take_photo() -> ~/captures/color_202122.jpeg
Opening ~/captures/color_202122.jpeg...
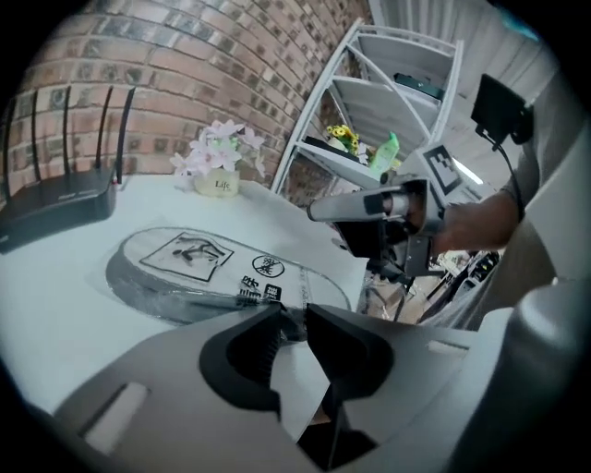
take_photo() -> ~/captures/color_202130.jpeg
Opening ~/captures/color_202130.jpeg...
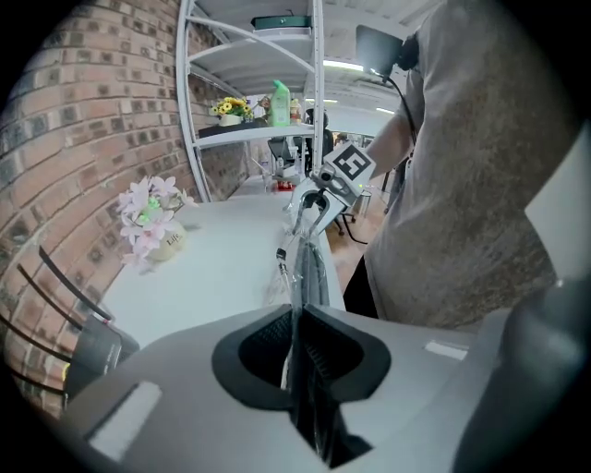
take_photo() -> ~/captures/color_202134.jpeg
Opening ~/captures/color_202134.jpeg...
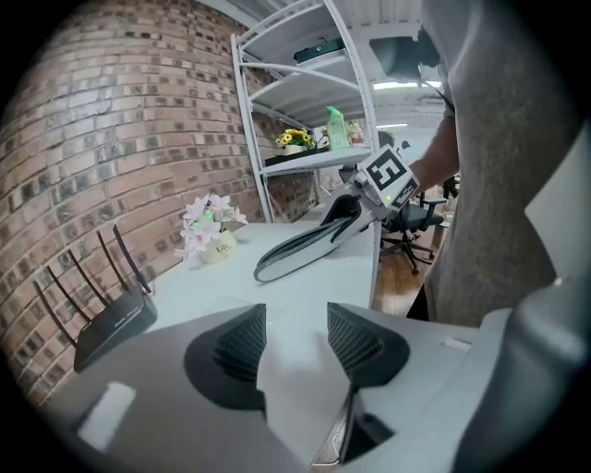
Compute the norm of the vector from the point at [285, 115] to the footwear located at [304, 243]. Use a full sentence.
In the real scene, the point at [285, 115] and the footwear located at [304, 243] are separated by 1103 mm, point to point.
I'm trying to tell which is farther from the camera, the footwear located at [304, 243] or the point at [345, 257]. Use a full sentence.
Of the footwear located at [304, 243] and the point at [345, 257], the camera is farther from the point at [345, 257].
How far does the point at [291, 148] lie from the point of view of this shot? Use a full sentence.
From the viewpoint of this photo, the point at [291, 148] is 687 mm away.
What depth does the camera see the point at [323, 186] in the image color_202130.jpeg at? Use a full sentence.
Measured from the camera, the point at [323, 186] in the image color_202130.jpeg is 258 mm away.
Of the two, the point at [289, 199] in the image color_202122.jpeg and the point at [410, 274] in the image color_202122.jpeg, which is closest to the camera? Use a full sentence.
Between the point at [289, 199] in the image color_202122.jpeg and the point at [410, 274] in the image color_202122.jpeg, the lens is nearest to the point at [410, 274] in the image color_202122.jpeg.
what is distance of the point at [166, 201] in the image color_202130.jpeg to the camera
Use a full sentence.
The distance between the lens and the point at [166, 201] in the image color_202130.jpeg is 257 mm.
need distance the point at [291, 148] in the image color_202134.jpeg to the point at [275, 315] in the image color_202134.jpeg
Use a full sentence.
The real-world distance between the point at [291, 148] in the image color_202134.jpeg and the point at [275, 315] in the image color_202134.jpeg is approximately 770 mm.
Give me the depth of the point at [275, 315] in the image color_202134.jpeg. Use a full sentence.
The photo places the point at [275, 315] in the image color_202134.jpeg at a depth of 207 mm.
